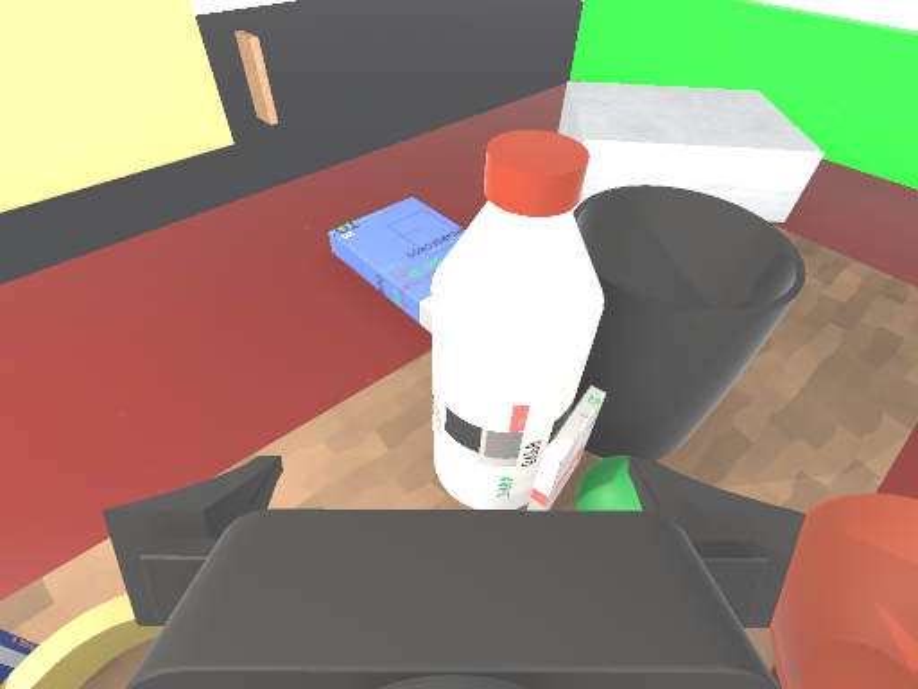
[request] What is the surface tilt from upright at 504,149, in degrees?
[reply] 90
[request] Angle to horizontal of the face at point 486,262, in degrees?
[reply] 61
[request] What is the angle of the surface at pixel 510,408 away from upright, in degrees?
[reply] 0
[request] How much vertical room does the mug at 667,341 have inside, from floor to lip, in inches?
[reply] 4.1
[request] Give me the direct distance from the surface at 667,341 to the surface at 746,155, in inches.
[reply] 12.0
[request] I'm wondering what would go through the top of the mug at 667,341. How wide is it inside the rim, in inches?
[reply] 3.6
